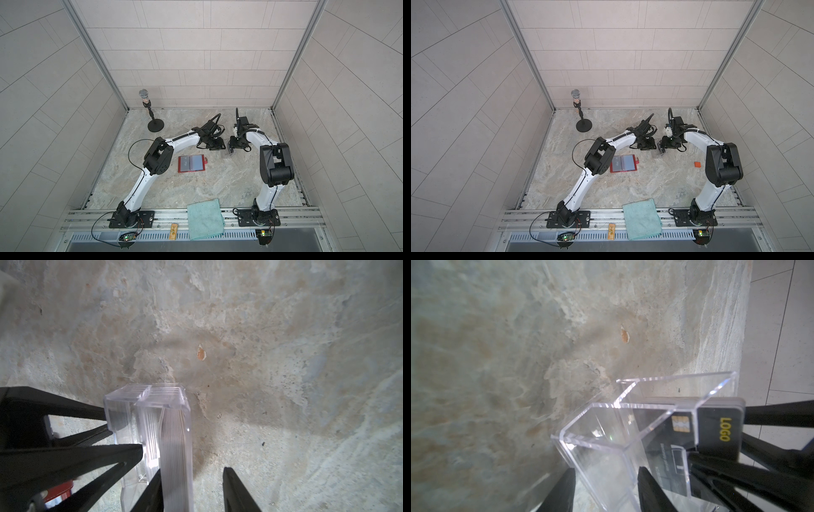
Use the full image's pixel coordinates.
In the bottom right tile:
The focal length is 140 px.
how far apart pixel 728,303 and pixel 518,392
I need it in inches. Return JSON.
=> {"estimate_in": 13.2}
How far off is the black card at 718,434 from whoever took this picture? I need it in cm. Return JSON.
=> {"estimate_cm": 7.6}
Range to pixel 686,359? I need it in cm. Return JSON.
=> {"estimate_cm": 17.8}
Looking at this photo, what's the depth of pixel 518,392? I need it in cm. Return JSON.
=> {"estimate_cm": 7.4}
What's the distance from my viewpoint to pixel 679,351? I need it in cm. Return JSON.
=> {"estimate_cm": 16.5}
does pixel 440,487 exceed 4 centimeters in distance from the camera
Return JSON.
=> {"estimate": true}
